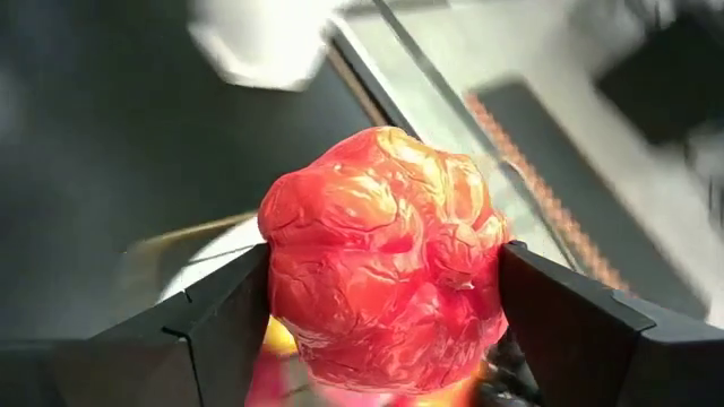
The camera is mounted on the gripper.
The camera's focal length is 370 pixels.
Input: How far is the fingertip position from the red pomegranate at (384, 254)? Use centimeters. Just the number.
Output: 1.6
